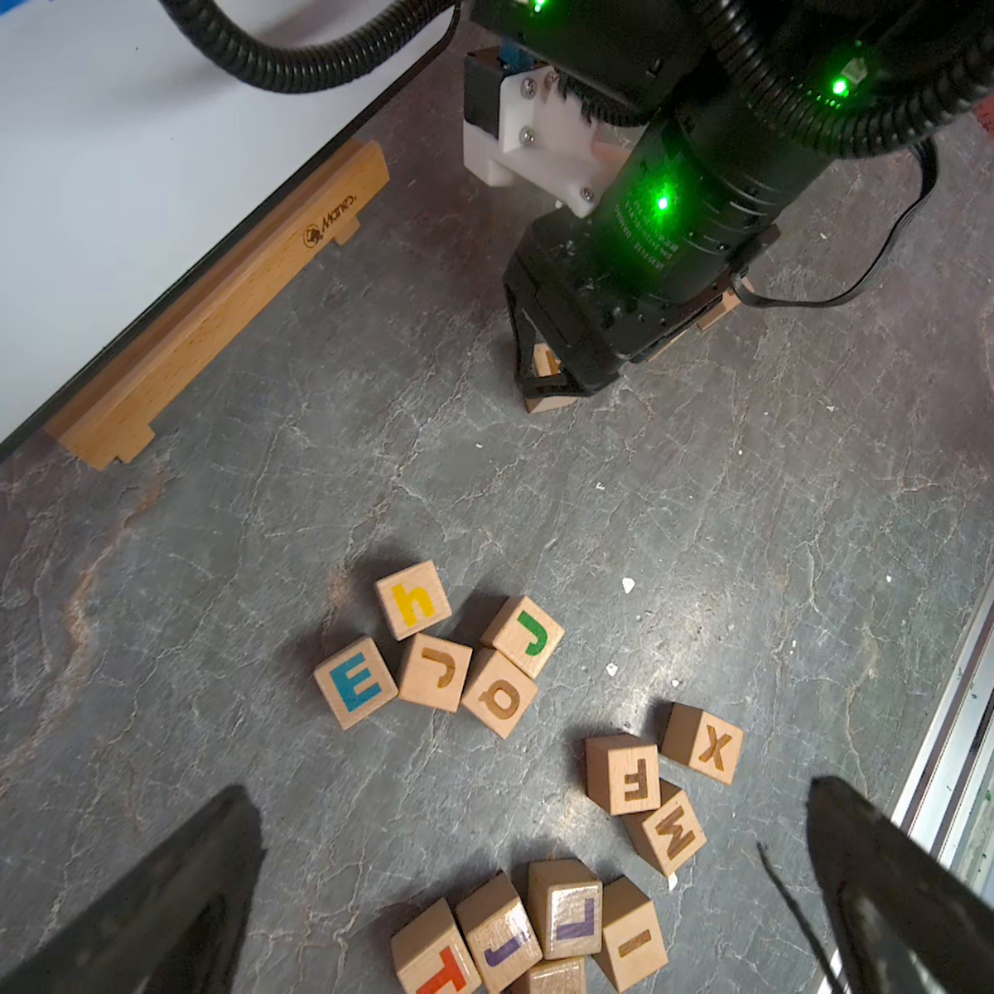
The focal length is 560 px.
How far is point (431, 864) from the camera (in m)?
0.283
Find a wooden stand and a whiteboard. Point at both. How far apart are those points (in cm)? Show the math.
Wooden stand: at (100, 426), depth ≈ 22.0 cm
Whiteboard: at (1, 160), depth ≈ 17.6 cm
Difference across the image ≈ 7.4 cm
Depth difference = 22.0 - 17.6 = 4.4 cm
Distance = √(difference across the image² + depth difference²) = √(7.4² + 4.4²) = 8.6 cm
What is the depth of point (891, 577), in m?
0.415
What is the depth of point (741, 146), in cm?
16.7
